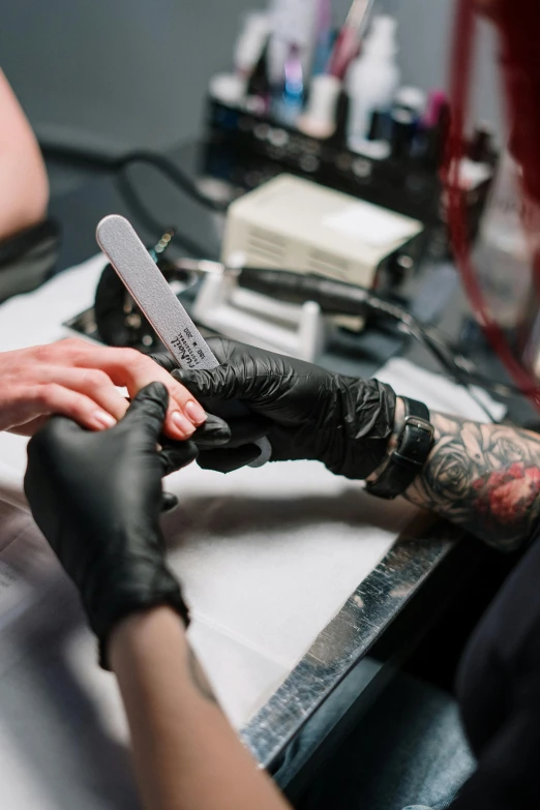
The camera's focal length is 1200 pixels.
How wide is the nail file, so I know how far to open the claw (metres)? -> 0.020 m
What's the grasp width for the black wristwatch (metres)? -> 0.020 m
How much distance separates the camera from the black wristwatch (metres)? -> 0.771 m
Estimate the physical length of the nail file from the picture. I need it in metres. -> 0.168 m
